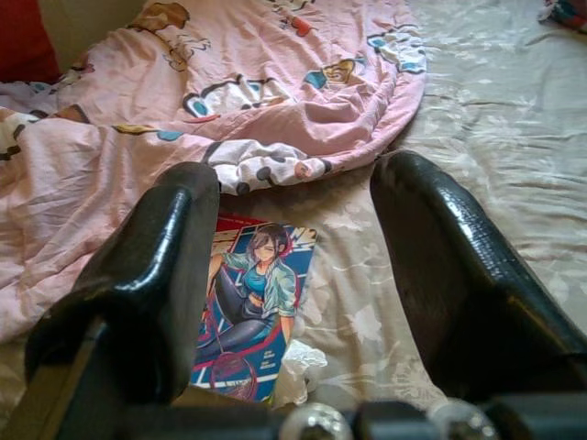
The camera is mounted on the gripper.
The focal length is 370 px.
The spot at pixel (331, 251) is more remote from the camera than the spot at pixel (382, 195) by 34.6 centimeters.
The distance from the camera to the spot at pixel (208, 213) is 8.6 centimeters.
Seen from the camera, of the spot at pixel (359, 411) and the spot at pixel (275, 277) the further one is the spot at pixel (275, 277).
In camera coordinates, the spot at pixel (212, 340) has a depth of 36.7 centimeters.
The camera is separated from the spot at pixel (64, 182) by 44.8 centimeters.
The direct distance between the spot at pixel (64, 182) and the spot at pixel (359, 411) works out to 49.4 centimeters.
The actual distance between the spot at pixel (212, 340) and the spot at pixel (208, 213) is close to 31.2 centimeters.
